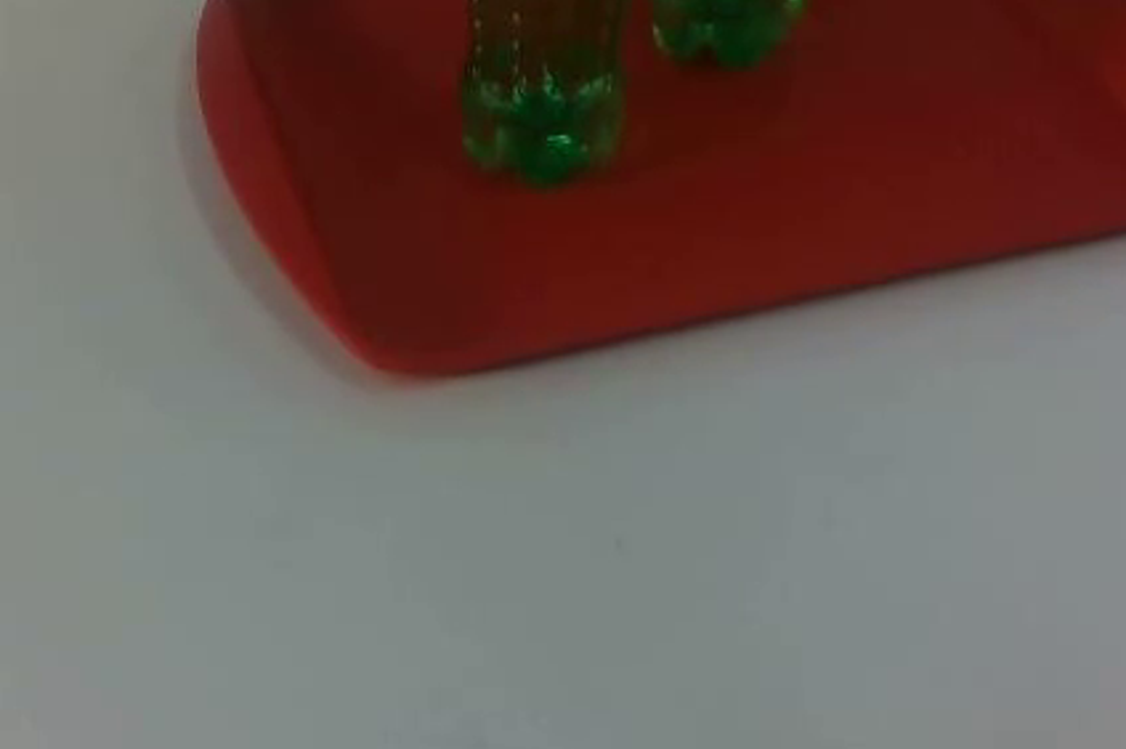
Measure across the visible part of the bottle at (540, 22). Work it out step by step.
Physical size ≈ 5.3 cm
Opposite edges: (471, 22), (622, 22)
Size in the image = 622 - 471 = 151 px
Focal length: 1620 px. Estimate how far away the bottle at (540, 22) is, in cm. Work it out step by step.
Depth = focal length × physical size / size in the image = 1620 × 5.3 / 151 = 56.9 cm
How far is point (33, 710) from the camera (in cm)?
47.2
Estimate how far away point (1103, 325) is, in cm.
56.9
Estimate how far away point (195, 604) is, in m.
0.496
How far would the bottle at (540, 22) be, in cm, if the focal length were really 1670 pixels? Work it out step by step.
Depth = focal length × physical size / size in the image = 1670 × 5.3 / 151 = 58.6 cm
